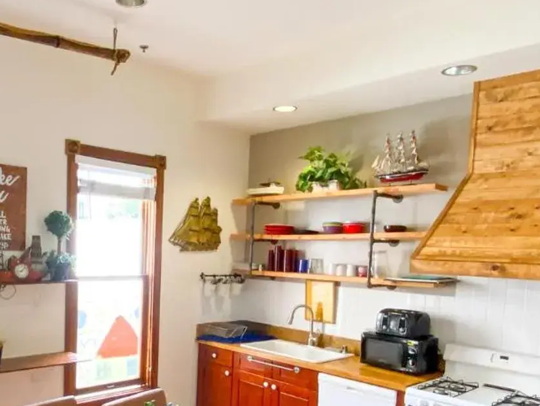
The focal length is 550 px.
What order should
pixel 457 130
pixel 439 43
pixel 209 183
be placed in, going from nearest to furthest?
pixel 439 43 < pixel 457 130 < pixel 209 183

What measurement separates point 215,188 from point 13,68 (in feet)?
6.17

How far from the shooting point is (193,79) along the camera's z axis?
4.57 m

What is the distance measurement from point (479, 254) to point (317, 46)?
163 cm

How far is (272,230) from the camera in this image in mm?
4608

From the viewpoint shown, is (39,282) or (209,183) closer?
(39,282)

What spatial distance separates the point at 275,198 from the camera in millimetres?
4522

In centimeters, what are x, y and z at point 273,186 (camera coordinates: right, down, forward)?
(-1, -10, 462)

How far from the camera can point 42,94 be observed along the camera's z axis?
359 cm

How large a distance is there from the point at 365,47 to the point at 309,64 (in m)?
0.42

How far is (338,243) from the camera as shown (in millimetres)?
4462

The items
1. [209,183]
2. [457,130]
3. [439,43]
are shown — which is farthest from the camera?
[209,183]

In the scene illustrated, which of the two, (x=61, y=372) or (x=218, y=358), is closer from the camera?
(x=61, y=372)

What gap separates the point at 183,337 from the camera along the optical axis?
174 inches

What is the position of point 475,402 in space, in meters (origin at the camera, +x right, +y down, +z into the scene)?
(1.09, 1.10, 3.12)

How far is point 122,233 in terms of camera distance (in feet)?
13.4

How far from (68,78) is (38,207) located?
90 centimetres

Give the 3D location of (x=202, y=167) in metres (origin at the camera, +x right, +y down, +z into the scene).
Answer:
(-0.59, -0.27, 4.64)

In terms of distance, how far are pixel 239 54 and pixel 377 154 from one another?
47.9 inches

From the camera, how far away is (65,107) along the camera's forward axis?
371cm

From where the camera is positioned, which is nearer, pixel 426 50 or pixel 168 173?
pixel 426 50

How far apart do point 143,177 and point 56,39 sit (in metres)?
1.35

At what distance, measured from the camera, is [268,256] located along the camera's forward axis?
4.77 meters
